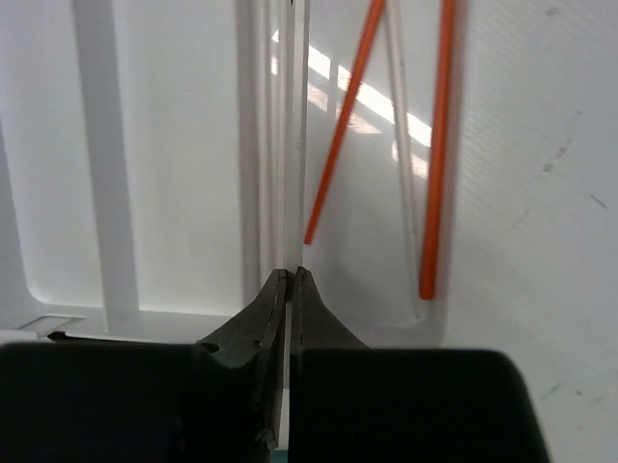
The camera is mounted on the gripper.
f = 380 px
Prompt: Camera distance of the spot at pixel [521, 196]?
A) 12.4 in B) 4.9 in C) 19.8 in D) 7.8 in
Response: D)

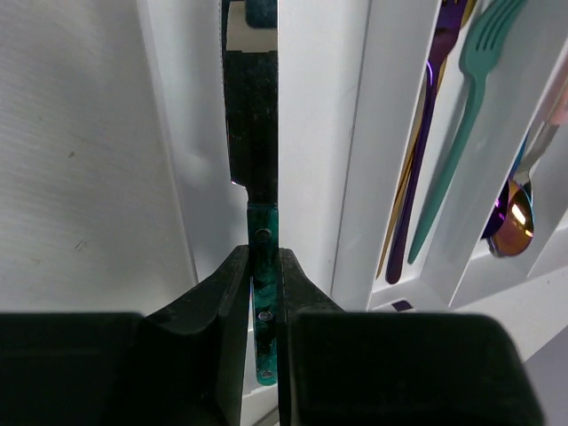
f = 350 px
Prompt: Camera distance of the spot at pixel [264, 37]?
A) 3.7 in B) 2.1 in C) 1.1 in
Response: A)

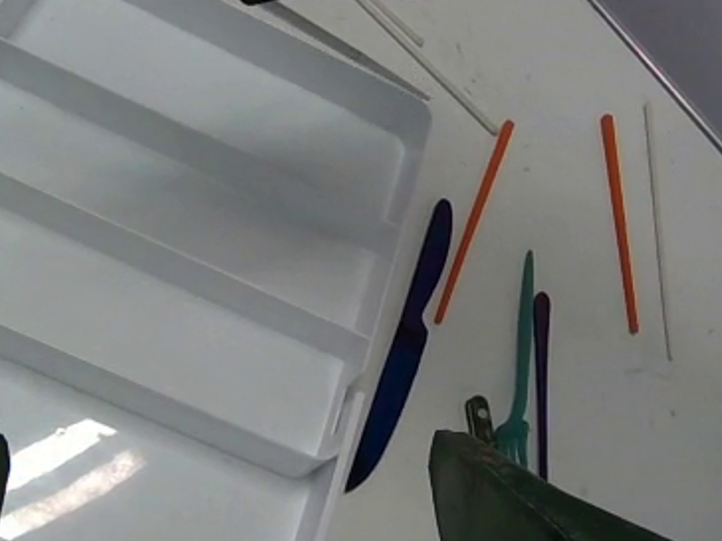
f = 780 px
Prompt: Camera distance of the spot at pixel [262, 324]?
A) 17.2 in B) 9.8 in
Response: A)

